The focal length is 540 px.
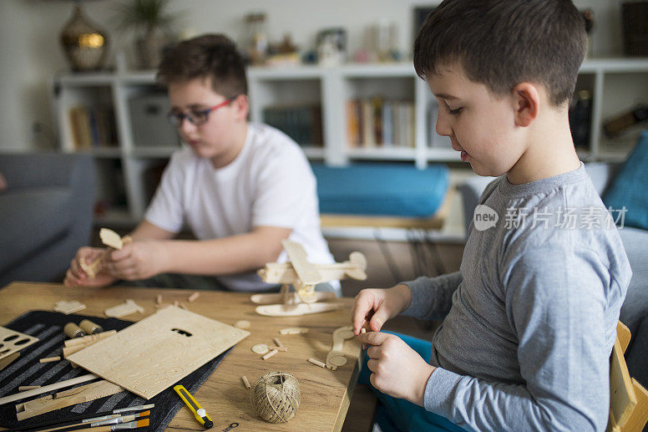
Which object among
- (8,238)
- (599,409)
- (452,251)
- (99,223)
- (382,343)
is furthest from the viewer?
(99,223)

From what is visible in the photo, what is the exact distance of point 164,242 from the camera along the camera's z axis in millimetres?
1293

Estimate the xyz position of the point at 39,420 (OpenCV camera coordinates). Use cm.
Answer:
(-41, 30, 78)

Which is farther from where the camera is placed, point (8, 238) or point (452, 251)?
point (452, 251)

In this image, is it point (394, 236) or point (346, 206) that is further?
point (394, 236)

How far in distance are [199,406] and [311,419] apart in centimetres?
17

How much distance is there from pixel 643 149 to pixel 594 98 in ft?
2.95

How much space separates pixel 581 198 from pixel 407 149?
250 cm

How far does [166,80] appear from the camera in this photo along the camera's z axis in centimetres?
149

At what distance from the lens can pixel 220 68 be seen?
1514mm

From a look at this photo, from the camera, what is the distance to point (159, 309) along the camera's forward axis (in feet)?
3.70

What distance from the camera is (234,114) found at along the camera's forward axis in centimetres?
155

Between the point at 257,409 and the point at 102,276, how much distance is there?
67cm

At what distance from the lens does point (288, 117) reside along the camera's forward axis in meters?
3.40

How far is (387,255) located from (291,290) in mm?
1750

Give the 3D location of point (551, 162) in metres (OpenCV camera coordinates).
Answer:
(0.32, -0.07, 0.75)

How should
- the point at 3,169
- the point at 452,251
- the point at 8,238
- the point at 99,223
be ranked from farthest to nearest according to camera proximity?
the point at 99,223 > the point at 452,251 > the point at 3,169 > the point at 8,238

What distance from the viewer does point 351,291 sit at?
2.54 metres

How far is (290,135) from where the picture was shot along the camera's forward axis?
3.45 m

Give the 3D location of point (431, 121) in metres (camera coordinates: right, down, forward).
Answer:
(0.62, -0.55, 3.14)

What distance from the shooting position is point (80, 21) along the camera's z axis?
349 cm

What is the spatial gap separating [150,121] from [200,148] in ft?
7.32

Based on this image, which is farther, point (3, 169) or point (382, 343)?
point (3, 169)
